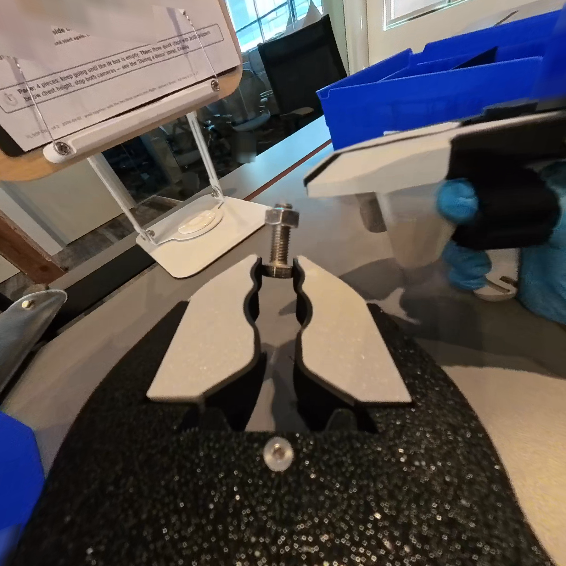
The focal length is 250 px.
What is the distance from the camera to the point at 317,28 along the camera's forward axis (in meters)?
1.331

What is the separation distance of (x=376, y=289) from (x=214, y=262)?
194mm

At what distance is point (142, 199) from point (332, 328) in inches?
158.42

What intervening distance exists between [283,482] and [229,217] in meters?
0.373

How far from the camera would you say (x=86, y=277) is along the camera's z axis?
1.248ft

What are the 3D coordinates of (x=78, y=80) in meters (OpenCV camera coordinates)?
(-0.203, -0.201, 0.241)

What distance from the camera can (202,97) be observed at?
306mm

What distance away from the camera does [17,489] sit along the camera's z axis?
143mm

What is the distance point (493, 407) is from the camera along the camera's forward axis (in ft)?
0.442

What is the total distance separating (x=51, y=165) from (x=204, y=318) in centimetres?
29.2

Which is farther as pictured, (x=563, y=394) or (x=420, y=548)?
(x=563, y=394)

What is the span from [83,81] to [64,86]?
0.018 meters

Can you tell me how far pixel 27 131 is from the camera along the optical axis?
0.228 m

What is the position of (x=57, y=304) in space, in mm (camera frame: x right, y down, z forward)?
(-287, 27, 314)

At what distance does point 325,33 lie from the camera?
1.355 metres

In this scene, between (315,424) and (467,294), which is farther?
(467,294)

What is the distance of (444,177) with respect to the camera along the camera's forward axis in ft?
0.330

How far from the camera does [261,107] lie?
10.259 feet

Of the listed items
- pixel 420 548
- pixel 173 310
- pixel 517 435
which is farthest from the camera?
pixel 517 435

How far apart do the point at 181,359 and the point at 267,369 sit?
0.121 meters

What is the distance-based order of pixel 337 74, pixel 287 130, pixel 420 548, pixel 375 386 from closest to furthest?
pixel 420 548
pixel 375 386
pixel 287 130
pixel 337 74

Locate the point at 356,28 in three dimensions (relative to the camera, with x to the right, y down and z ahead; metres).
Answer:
(0.929, -3.247, 3.202)

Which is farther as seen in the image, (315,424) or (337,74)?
(337,74)
